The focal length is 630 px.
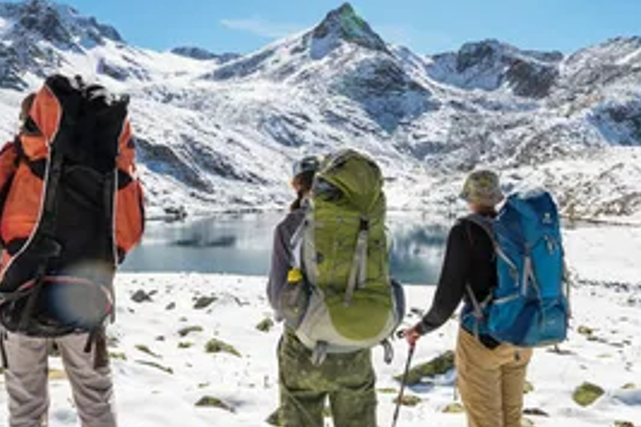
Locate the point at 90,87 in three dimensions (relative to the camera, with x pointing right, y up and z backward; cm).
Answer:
(-166, 91, -455)

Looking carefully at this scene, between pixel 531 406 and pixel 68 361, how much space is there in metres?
6.92

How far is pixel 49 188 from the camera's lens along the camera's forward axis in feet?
14.6

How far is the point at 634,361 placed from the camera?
510 inches

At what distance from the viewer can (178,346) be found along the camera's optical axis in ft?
43.6

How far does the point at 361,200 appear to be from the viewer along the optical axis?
4.19 m

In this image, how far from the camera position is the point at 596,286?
29.5 m

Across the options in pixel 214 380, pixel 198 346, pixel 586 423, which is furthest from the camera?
pixel 198 346

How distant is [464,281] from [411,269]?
41.9 metres

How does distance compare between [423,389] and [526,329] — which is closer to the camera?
[526,329]

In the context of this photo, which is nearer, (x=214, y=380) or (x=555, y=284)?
(x=555, y=284)

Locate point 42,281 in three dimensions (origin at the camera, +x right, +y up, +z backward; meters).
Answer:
(-1.95, -0.48, -4.49)

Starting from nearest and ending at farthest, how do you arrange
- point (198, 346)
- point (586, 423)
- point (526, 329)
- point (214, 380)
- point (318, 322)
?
point (318, 322), point (526, 329), point (586, 423), point (214, 380), point (198, 346)

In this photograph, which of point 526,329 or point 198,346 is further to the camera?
point 198,346

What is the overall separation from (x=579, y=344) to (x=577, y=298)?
11.9 m

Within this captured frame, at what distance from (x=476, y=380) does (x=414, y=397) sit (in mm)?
5100

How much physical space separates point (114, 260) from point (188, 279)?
24.9 m

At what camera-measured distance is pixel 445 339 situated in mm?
13779

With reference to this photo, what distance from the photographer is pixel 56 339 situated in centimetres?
471

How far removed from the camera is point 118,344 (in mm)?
12300

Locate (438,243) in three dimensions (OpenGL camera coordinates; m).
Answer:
(12.36, -3.12, -65.54)

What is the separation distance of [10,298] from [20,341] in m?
0.40

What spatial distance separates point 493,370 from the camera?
524cm
